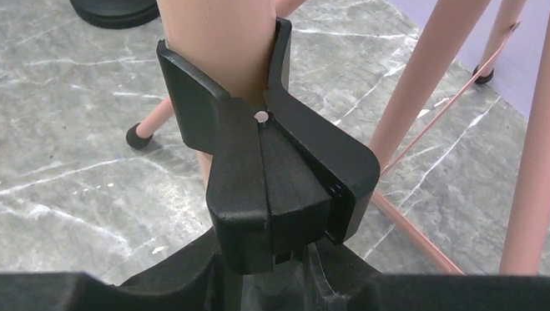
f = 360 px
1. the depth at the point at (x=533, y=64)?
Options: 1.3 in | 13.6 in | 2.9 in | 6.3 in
13.6 in
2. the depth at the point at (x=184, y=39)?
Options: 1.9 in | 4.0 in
4.0 in
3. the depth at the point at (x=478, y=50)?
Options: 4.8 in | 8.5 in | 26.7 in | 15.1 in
15.1 in
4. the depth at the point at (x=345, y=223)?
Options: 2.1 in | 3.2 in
3.2 in
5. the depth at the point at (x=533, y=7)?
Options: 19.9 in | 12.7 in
12.7 in
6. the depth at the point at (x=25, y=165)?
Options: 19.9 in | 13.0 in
13.0 in
